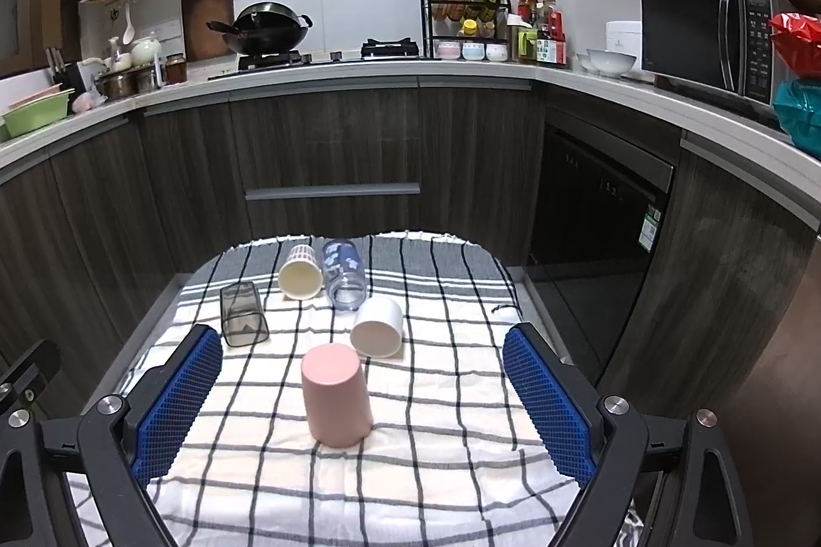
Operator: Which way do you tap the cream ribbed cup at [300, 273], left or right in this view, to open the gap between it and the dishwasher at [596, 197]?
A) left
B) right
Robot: A) left
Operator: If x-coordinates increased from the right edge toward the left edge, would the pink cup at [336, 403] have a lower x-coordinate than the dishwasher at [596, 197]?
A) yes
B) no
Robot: B) no
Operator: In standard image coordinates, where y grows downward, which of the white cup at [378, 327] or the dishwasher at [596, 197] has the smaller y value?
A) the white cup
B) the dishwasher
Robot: B) the dishwasher
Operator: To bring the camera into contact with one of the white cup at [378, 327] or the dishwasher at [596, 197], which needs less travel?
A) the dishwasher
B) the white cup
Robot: B) the white cup
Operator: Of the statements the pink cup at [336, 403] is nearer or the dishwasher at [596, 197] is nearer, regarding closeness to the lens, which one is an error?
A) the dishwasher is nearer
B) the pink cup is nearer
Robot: A) the dishwasher is nearer
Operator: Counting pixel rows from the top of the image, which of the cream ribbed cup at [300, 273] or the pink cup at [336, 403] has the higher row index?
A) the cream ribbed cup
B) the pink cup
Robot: B) the pink cup
